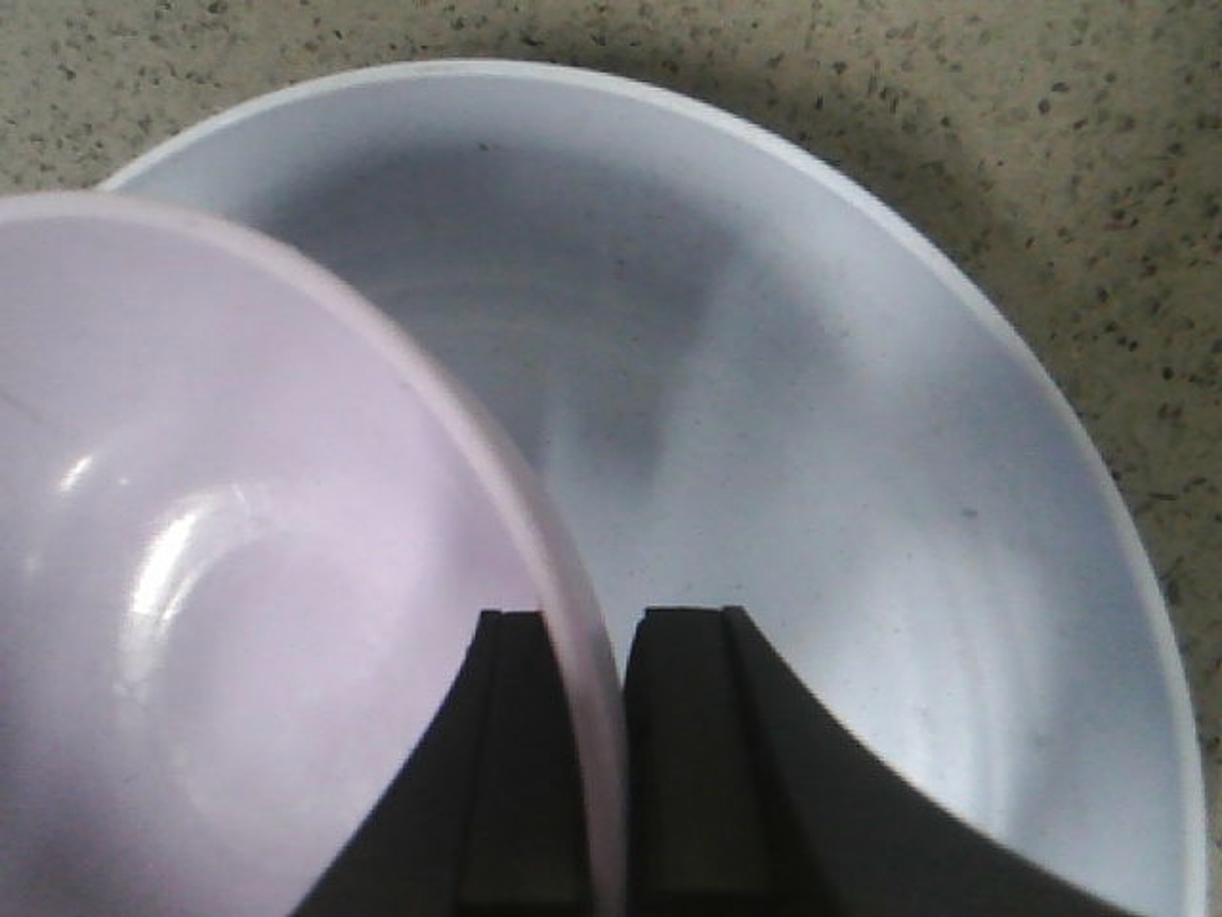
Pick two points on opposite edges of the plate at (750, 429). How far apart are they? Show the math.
Physical size ≈ 17.2 cm
Opposite edges: (362, 71), (1203, 847)
Apparent size = √((1203 - 362)² + (847 - 71)²) = 1144 px
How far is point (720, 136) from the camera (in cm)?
14.7
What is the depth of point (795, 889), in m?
0.070
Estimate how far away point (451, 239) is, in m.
0.173
